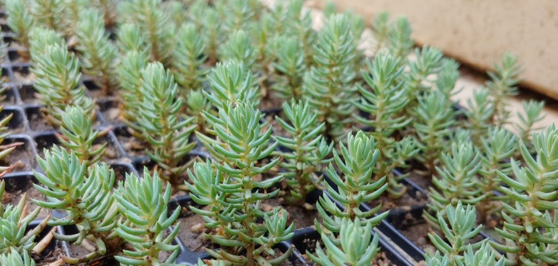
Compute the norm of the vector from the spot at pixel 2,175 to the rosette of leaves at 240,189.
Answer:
Approximately 14.0 cm
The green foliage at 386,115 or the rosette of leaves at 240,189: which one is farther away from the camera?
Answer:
The green foliage
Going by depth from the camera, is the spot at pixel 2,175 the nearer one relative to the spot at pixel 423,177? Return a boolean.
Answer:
True
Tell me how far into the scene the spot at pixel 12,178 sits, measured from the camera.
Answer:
Approximately 44.0 cm
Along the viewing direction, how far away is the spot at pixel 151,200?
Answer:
Approximately 36.4 cm
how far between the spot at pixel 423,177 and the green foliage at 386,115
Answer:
Approximately 6.4 cm
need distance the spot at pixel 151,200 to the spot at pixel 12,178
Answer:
Approximately 12.0 cm
